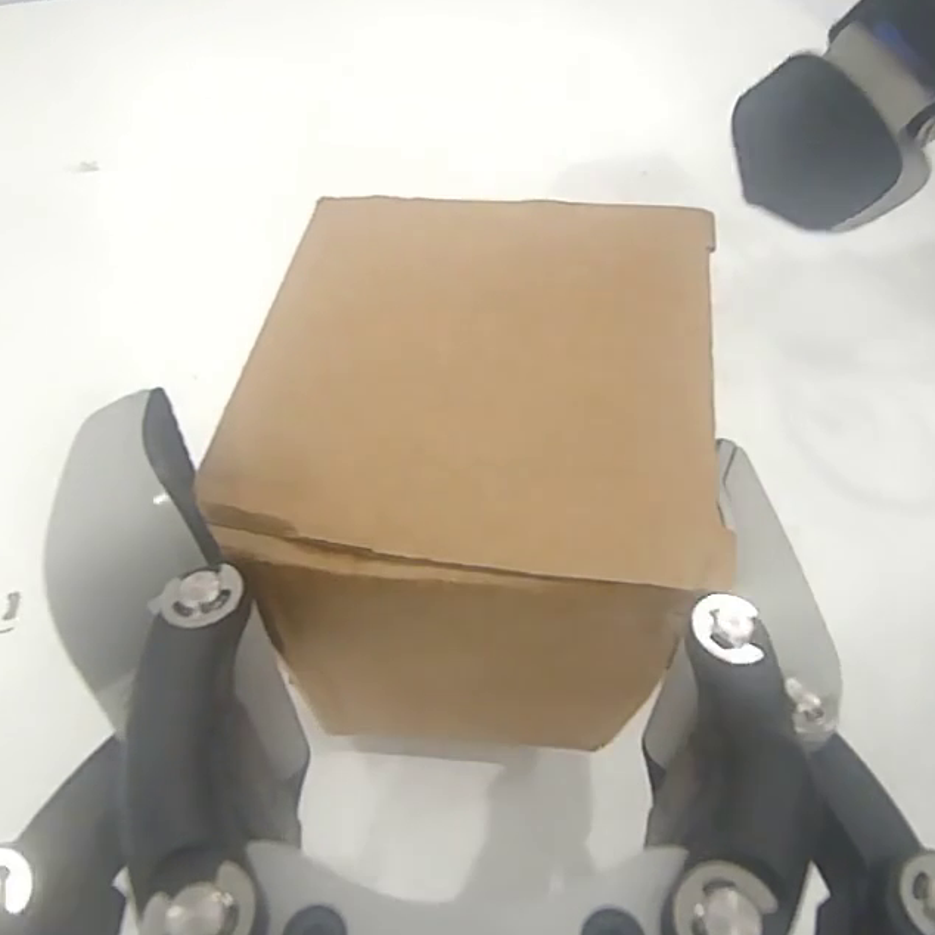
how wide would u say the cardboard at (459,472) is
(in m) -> 0.078 metres
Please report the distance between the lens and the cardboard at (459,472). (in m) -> 0.106 metres
